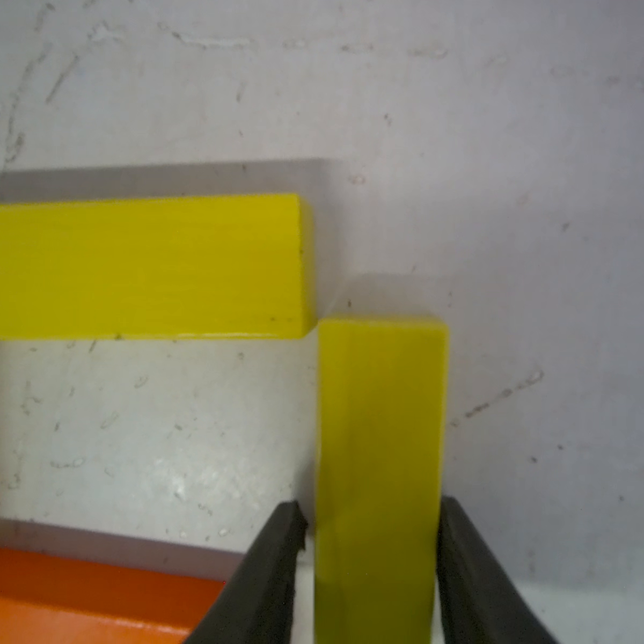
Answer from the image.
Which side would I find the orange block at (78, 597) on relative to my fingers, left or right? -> left
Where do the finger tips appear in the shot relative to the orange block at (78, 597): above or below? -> above
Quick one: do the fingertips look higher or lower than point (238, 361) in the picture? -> lower
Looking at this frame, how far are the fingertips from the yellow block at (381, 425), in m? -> 0.034
